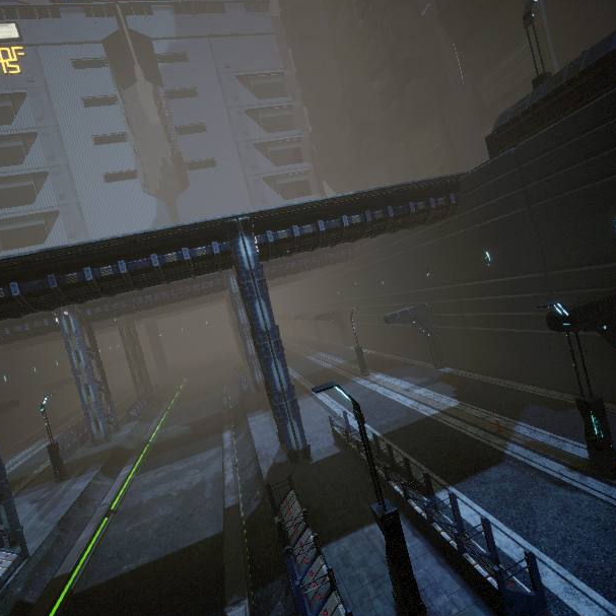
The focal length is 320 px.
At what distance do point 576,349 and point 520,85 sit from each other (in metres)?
26.2

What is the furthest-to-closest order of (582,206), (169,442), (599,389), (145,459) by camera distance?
(169,442), (145,459), (599,389), (582,206)

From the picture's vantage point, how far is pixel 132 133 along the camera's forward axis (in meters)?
58.7

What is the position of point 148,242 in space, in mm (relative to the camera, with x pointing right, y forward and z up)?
(-6957, 14022, 2889)

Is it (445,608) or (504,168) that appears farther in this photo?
(504,168)

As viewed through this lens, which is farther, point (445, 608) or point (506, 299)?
point (506, 299)

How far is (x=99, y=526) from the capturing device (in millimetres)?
16170

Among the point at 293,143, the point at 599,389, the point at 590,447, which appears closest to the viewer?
the point at 590,447

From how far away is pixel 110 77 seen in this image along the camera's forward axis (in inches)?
1980

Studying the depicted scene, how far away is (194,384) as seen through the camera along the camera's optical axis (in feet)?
162

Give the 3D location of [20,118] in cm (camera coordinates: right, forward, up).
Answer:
(-4253, 4703, 2812)

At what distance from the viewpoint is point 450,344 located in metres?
23.3

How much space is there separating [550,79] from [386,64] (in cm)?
3297

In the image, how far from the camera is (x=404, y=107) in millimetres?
37634

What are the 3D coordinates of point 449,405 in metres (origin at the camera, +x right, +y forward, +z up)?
(7.66, 17.87, -5.28)

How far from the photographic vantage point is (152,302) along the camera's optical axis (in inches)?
1110

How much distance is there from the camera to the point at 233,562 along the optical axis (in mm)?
11040

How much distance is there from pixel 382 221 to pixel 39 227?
177 ft

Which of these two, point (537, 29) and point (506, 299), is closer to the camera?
point (506, 299)

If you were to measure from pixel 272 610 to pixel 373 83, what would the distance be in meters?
57.7

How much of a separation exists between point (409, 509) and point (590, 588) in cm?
426

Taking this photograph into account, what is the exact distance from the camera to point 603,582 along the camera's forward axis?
7.33 meters

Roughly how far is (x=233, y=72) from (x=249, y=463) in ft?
204
